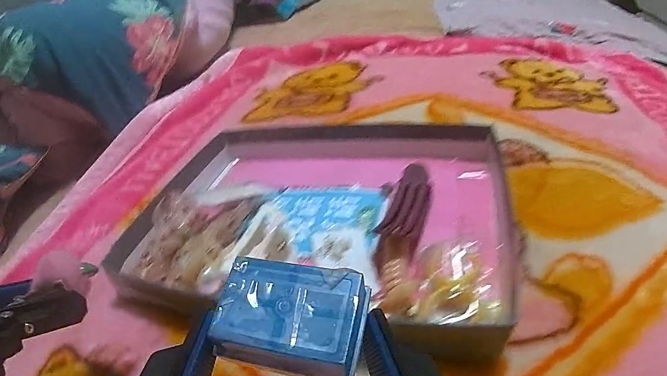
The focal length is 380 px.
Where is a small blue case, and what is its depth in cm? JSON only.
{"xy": [285, 316], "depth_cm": 10.4}
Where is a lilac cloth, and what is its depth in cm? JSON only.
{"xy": [566, 11], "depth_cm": 76.2}
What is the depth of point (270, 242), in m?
0.273
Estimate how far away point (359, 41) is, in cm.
66.9
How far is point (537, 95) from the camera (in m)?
0.415
